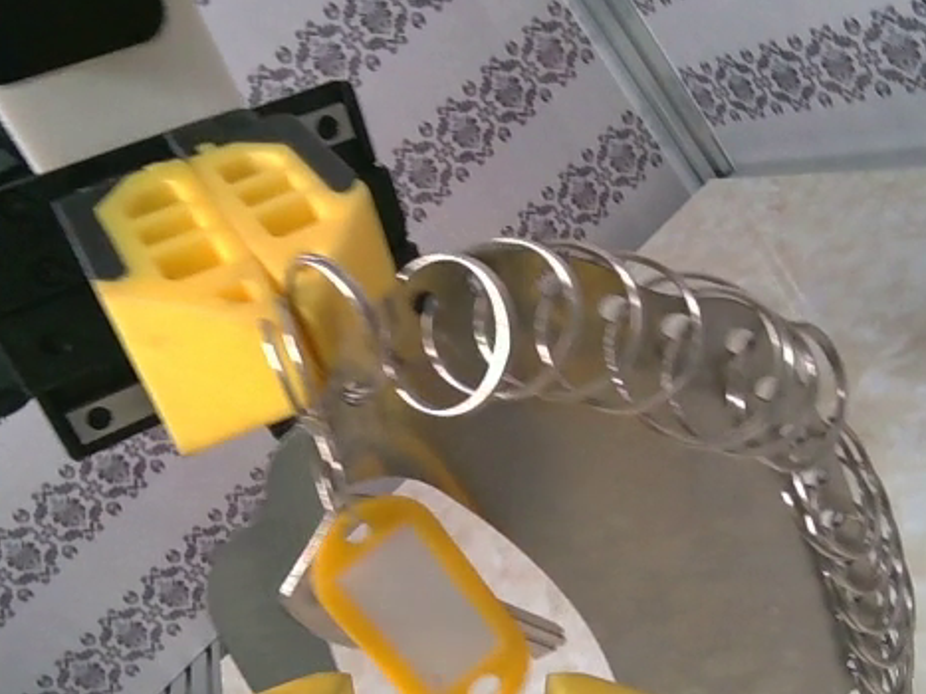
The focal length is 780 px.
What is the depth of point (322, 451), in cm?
11.5
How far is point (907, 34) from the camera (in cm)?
55.1
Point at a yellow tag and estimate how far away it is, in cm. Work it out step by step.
Position in the image: (391, 576)
Edge pixels: (372, 655), (472, 568)
Apparent span = sqrt((472 - 372)^2 + (655 - 568)^2) = 133 px
Actual span: about 2.0 cm
Distance from the camera = focal length * actual span / apparent span = 780 * 2.0 / 133 = 11.7 cm
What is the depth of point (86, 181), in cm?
16.7
